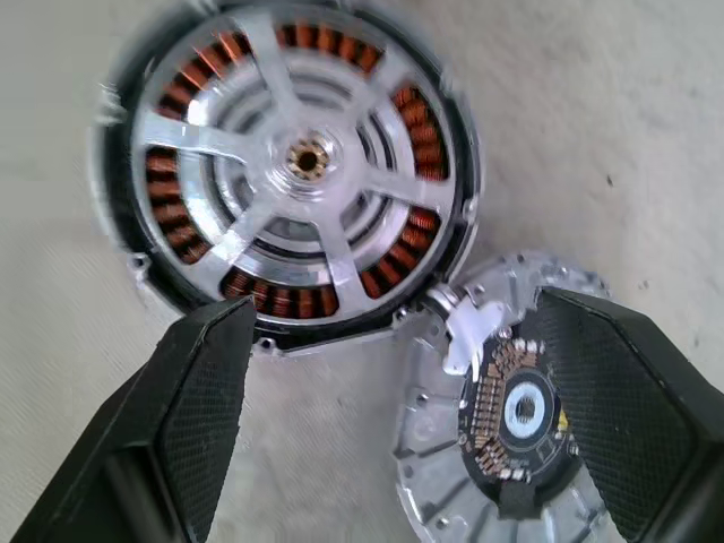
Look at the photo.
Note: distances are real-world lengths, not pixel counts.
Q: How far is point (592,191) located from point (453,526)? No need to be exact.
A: Around 15 cm
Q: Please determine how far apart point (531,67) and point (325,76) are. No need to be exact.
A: Around 11 cm
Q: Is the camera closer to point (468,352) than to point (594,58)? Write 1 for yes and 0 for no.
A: 1
